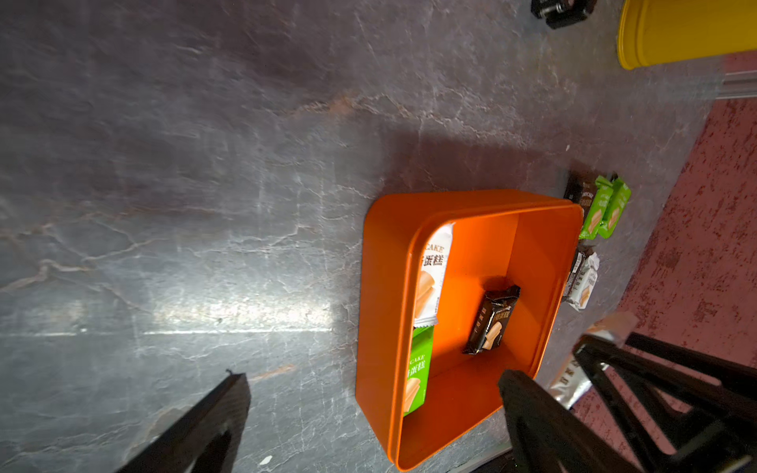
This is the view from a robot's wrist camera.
Operator: How far ahead along the tool axis is the black packet at pixel (498, 304) from the TCP? In metres, please.
Robot: 0.150
Operator: Project the fingertip-to-storage box at pixel (516, 230) vector onto the approach axis: how long is it? In metres, please.
Robot: 0.190
Operator: would 0.2 meters of forward travel leave the gripper short of the green packet at pixel (414, 399)
Return a boolean.
Robot: false
Operator: need to line up on the green packet at pixel (414, 399), how much each way
In metres, please.
Robot: 0.032 right, 0.126 down
Operator: How much left-right adjustment before the fingers are lined up with the storage box at pixel (516, 230)? In metres, please.
Robot: 0.148 right
Operator: Find the left/right offset of the black packet at pixel (498, 304) relative to the tips of the gripper. In metres, please.
Robot: 0.125 right
